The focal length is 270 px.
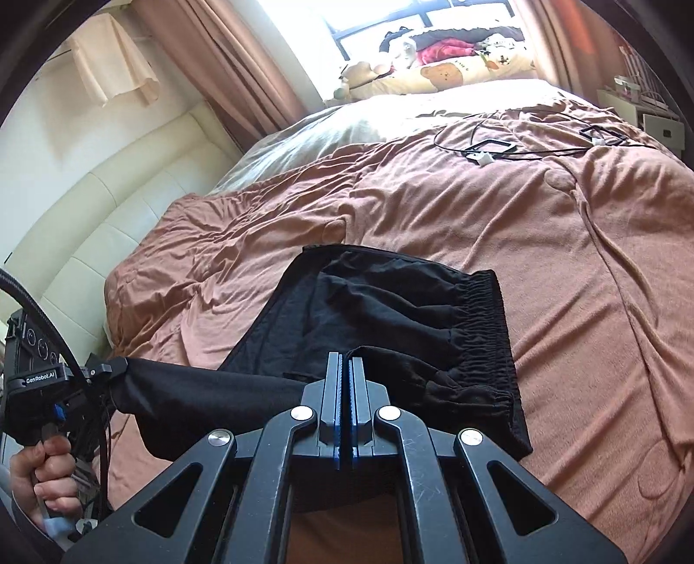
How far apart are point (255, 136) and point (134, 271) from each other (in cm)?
102.7

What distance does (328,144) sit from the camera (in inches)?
28.88

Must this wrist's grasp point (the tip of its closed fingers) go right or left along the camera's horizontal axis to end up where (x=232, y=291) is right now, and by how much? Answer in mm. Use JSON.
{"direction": "left", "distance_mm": 213}

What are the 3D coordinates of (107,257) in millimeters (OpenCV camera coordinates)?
(-887, -152, 745)

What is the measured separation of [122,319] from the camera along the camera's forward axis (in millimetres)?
591

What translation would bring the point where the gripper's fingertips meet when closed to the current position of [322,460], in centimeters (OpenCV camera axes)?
(-0.7, 0.9, -6.1)

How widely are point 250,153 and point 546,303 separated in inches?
47.07

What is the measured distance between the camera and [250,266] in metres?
0.518

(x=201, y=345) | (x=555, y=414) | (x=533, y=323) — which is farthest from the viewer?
(x=201, y=345)

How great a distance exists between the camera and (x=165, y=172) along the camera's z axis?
3.347 feet

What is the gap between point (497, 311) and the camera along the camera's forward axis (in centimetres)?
22.5

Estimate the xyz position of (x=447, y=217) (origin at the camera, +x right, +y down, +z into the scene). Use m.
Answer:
(0.137, -0.108, 0.339)

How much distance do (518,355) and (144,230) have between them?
1.230 meters

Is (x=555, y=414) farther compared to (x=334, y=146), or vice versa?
(x=334, y=146)

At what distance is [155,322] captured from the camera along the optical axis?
584 millimetres

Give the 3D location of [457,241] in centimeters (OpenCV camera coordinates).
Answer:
(13.9, -7.0, 31.6)

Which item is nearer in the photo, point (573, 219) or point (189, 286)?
point (573, 219)

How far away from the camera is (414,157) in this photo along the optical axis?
0.511 m

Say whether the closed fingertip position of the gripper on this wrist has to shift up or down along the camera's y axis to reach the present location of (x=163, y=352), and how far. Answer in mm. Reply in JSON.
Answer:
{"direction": "down", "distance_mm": 79}

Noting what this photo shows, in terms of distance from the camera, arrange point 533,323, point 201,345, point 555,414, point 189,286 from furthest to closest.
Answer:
point 189,286 → point 201,345 → point 533,323 → point 555,414

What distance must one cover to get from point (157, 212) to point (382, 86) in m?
1.191

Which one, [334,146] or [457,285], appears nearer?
[457,285]

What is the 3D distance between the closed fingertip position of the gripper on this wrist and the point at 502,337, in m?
0.154

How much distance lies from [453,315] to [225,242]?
2.070 feet

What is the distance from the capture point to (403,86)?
3.414 feet

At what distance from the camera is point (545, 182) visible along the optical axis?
28.0 centimetres

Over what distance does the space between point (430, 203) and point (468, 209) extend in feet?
0.195
